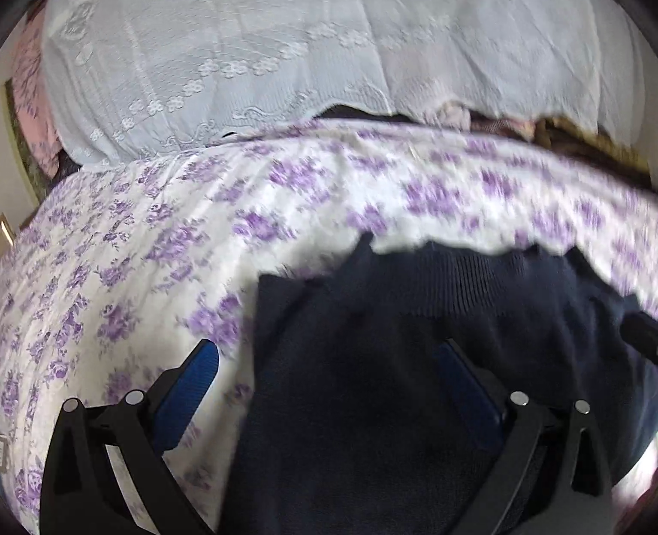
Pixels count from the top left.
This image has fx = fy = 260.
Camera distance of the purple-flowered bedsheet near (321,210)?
262 millimeters

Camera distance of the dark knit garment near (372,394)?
125 millimeters

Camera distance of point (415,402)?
118 millimeters

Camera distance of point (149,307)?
172 millimeters

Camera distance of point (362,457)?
100 millimeters

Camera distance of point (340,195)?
277 millimeters

